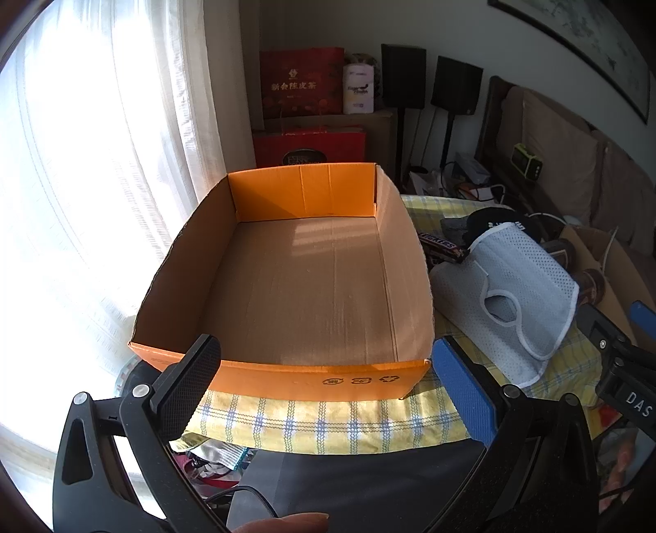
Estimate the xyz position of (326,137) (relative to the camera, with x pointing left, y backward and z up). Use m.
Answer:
(0.000, -0.584, 0.319)

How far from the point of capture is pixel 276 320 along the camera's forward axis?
0.278 meters

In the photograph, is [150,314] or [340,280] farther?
[340,280]

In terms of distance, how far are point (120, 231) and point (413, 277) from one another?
0.413 metres

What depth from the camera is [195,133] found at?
0.296 meters

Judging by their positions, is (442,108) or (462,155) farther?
(462,155)

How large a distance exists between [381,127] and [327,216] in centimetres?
43.6

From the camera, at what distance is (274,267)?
1.106 feet

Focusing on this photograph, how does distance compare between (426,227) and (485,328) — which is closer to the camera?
(485,328)

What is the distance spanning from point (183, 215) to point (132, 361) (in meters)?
0.306

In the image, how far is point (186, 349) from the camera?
242 mm

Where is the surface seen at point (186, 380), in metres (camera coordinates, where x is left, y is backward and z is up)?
(0.049, -0.072, -0.041)

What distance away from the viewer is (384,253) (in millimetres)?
332

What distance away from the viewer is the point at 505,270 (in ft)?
0.896

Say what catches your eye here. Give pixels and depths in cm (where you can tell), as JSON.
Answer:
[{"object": "open orange cardboard box", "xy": [304, 287], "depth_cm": 31.0}, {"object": "white curtain", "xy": [103, 164]}, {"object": "white mesh vest", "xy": [517, 287]}]

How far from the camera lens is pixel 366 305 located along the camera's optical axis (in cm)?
28.7

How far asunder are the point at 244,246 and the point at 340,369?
0.276m

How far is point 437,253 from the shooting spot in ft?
1.010
